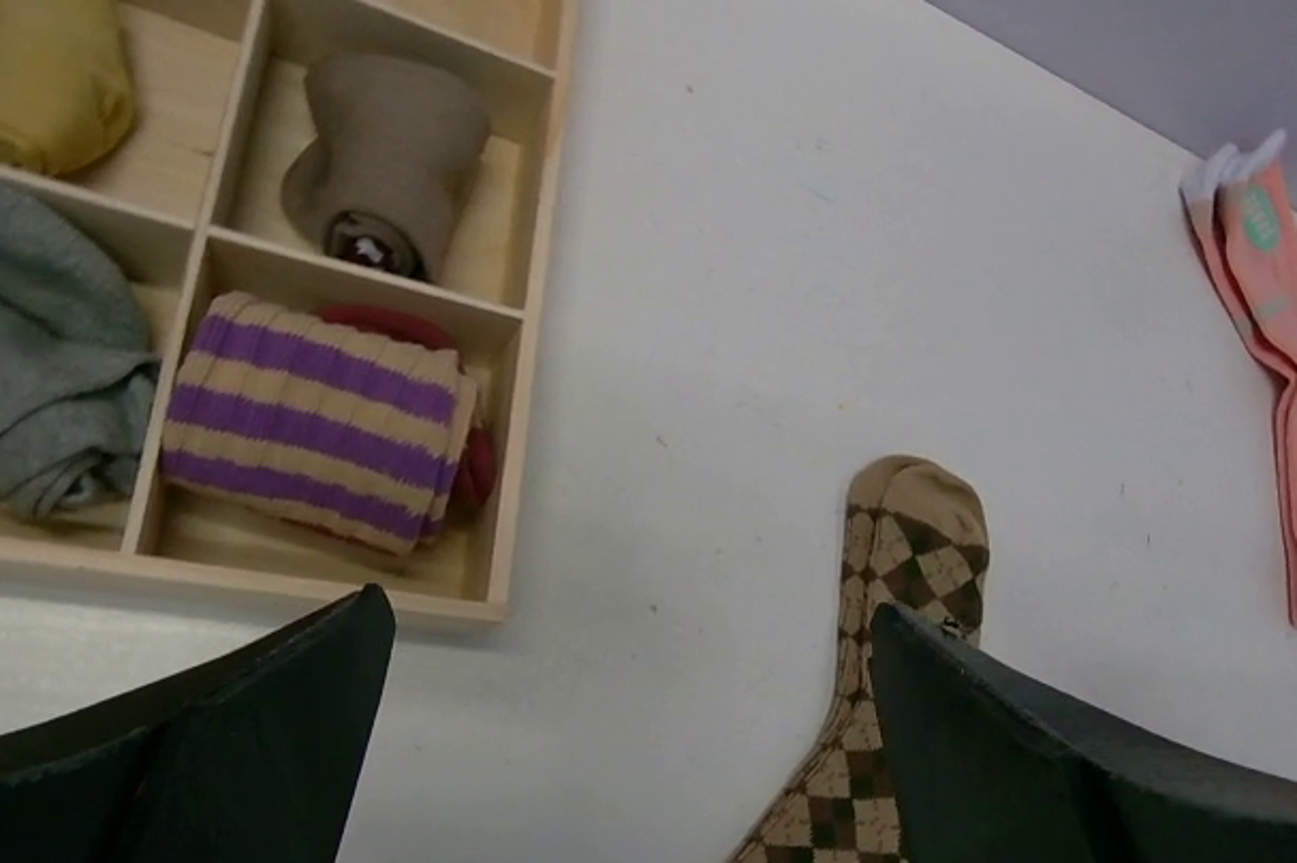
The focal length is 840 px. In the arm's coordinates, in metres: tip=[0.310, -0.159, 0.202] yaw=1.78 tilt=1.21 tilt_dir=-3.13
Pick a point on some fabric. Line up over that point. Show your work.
Fabric: pixel (69, 364)
Going straight down, the gripper lands at: (411, 685)
Error right in the picture ≈ -0.118 m
Error up in the picture ≈ 0.087 m
Picture right, in the arm's axes = (cos(yaw), sin(yaw)) = (cos(1.78), sin(1.78)) = (-0.208, 0.978)
Picture up, in the arm's axes = (-sin(yaw), cos(yaw)) = (-0.978, -0.208)
Move = error right · picture right + error up · picture up = -0.118 · (-0.208, 0.978) + 0.087 · (-0.978, -0.208) = (-0.061, -0.133) m
New position = tip + move = (0.310, -0.159) + (-0.061, -0.133) = (0.249, -0.292) m
Distance to move = √((-0.061)² + (-0.133)²) = 0.146 m
Lined up already (within 0.02 m)? 0.146 ≥ 0.02, so no
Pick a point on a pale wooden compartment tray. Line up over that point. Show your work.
Pale wooden compartment tray: pixel (163, 223)
Going straight down, the gripper lands at: (411, 685)
Error right in the picture ≈ -0.100 m
Error up in the picture ≈ 0.135 m
Picture right, in the arm's axes = (cos(yaw), sin(yaw)) = (cos(1.78), sin(1.78)) = (-0.208, 0.978)
Picture up, in the arm's axes = (-sin(yaw), cos(yaw)) = (-0.978, -0.208)
Move = error right · picture right + error up · picture up = -0.100 · (-0.208, 0.978) + 0.135 · (-0.978, -0.208) = (-0.111, -0.126) m
New position = tip + move = (0.310, -0.159) + (-0.111, -0.126) = (0.199, -0.285) m
Distance to move = √((-0.111)² + (-0.126)²) = 0.168 m
Lined up already (within 0.02 m)? 0.168 ≥ 0.02, so no
